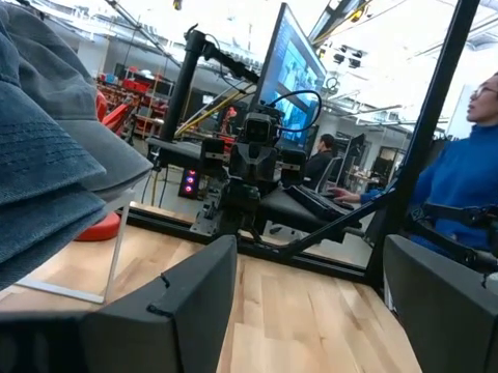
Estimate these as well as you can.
The camera sees the blue denim cap at column 16, row 159 at a depth of 17.8 centimeters.
With respect to the gripper tips, the lateral displacement of the blue denim cap at column 16, row 159 is 15.2 centimeters left.
